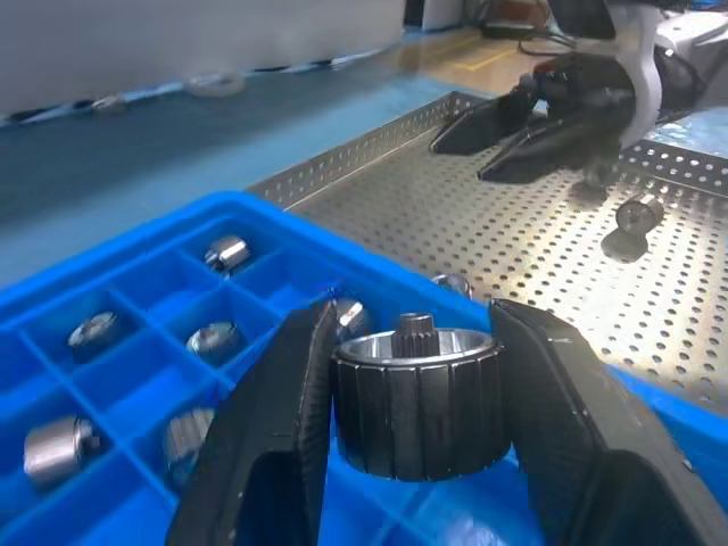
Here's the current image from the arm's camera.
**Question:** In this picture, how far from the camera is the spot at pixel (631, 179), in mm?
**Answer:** Looks like 500 millimeters.

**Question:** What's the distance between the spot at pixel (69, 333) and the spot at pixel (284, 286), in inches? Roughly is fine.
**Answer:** 5 inches or so.

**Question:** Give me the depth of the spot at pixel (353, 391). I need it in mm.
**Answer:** 78 millimeters from the camera.

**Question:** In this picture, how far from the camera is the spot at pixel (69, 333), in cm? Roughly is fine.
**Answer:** Somewhere near 26 centimeters.

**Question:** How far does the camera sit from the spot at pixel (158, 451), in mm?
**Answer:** Close to 205 millimeters.

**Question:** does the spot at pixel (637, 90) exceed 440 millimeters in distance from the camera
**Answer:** no

